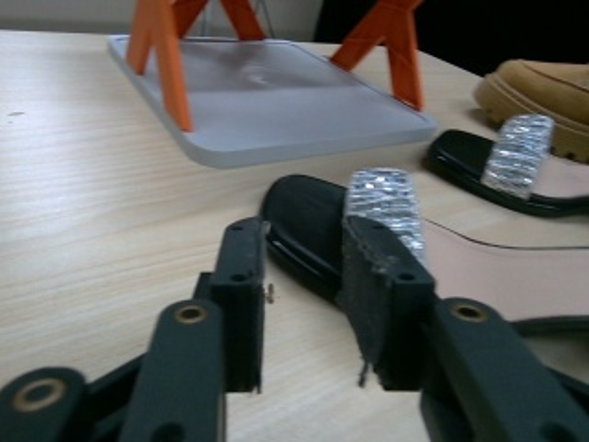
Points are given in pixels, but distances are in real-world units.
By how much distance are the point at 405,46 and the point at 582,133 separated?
0.597 feet

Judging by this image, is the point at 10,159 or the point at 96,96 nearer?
the point at 10,159

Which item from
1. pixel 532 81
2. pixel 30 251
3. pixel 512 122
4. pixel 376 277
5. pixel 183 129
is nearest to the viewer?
pixel 376 277

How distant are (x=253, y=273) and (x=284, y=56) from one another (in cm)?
45.3

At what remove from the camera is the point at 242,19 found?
1.499 ft

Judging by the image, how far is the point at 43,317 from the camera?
0.499ft

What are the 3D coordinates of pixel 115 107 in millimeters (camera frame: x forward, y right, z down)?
(319, -147, -93)

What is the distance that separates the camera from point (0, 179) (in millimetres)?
216

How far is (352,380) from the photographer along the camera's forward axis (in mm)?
159

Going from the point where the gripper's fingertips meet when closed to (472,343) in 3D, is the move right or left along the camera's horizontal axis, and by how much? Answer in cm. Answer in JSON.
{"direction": "right", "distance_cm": 2.4}

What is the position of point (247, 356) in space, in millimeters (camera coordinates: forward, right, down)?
(75, -9, 26)

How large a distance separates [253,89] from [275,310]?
25.2 cm

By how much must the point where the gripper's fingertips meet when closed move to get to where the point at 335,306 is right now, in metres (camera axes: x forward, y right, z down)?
(0.074, 0.016, 0.032)

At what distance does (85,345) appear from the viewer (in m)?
0.147

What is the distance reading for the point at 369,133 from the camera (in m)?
0.330

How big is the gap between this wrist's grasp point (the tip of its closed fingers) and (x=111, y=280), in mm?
106

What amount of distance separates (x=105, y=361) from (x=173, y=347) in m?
0.103

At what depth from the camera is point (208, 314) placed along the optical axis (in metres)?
0.068

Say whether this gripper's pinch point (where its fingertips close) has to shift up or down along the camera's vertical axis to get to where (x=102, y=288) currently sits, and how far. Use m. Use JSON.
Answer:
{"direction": "down", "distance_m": 0.022}

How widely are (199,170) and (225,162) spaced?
1.8 cm

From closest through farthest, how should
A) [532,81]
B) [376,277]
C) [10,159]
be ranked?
1. [376,277]
2. [10,159]
3. [532,81]

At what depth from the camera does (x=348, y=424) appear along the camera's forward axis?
5.67 inches

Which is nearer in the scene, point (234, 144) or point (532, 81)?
point (234, 144)

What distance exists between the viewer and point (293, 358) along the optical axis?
16.1 centimetres

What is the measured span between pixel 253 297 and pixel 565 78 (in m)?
0.430

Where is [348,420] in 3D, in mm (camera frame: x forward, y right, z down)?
(145, 19, 72)

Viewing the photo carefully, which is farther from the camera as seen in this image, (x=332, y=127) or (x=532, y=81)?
(x=532, y=81)
